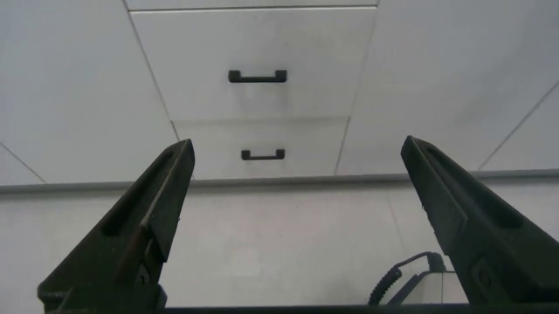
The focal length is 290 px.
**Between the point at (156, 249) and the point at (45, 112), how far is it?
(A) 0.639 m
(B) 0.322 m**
A

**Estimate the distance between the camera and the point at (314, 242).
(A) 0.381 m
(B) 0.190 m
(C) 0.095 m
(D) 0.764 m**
D

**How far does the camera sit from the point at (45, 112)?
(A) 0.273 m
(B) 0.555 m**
B

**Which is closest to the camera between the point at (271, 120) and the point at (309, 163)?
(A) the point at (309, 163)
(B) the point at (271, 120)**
B

